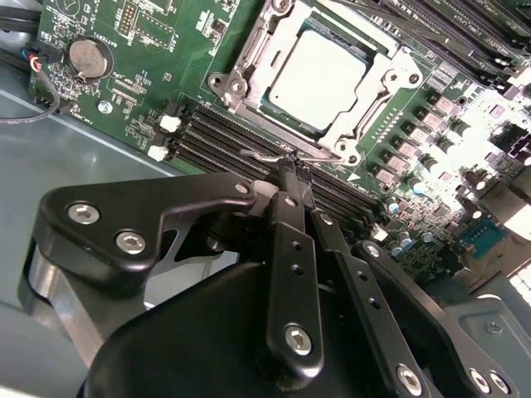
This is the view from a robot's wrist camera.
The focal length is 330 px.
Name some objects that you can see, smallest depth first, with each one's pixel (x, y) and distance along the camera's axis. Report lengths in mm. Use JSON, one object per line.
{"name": "black RAM slot", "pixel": [470, 19], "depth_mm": 163}
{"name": "black RAM slot", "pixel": [516, 33], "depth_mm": 164}
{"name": "gray cable", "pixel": [41, 75], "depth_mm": 170}
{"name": "black RAM slot", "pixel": [485, 58], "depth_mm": 170}
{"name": "black RAM slot", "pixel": [483, 79], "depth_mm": 175}
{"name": "green motherboard", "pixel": [162, 51], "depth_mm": 179}
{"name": "silver capacitor", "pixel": [464, 130], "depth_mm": 186}
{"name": "silver capacitor", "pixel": [447, 147], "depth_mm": 191}
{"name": "black RAM slot", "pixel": [224, 125], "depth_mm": 197}
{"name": "black RAM slot", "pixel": [236, 141], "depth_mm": 201}
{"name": "silver capacitor", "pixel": [472, 178], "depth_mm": 203}
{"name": "black RAM slot", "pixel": [230, 149], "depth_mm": 204}
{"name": "black RAM slot", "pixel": [188, 152], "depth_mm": 205}
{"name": "black RAM slot", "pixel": [227, 159], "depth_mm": 207}
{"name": "black RAM slot", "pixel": [321, 177], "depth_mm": 212}
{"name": "black RAM slot", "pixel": [342, 203], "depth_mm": 221}
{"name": "silver capacitor", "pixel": [404, 240], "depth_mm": 226}
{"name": "black RAM slot", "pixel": [341, 218], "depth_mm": 227}
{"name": "silver capacitor", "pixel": [395, 249], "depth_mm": 230}

